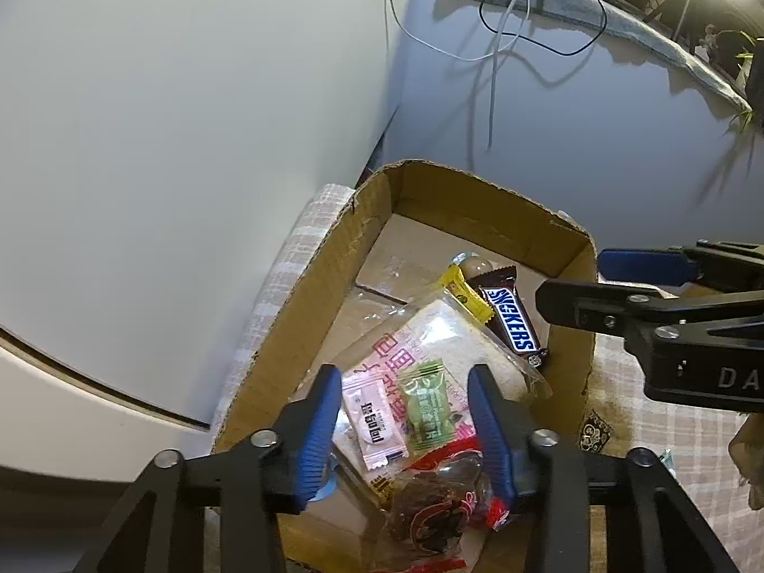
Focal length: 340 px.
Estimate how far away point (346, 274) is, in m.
0.235
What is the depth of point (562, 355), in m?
0.212
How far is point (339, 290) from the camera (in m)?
0.231
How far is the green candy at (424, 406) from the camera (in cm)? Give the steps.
Actual size ≈ 2.3 cm
Edge pixels: (404, 410), (449, 402)
Size in pixels = √((449 - 404)² + (410 - 402)²) = 46 px
Depth = focal length × actual size / size in pixels = 340 × 2.3 / 46 = 17.0 cm
